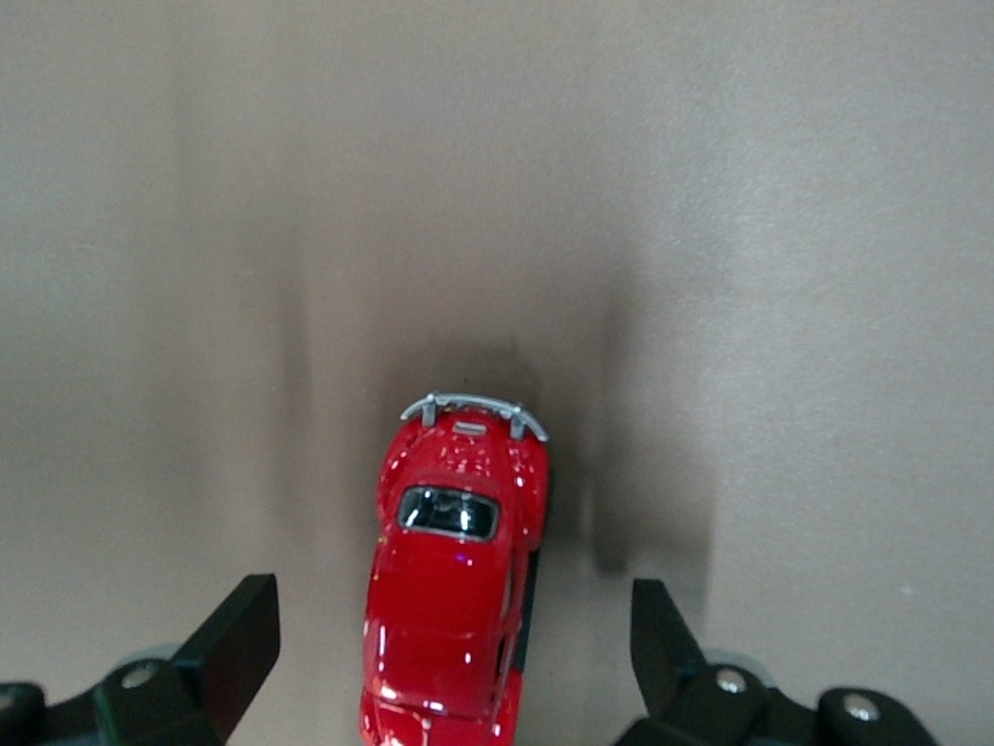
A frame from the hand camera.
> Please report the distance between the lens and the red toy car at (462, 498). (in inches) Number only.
5.7
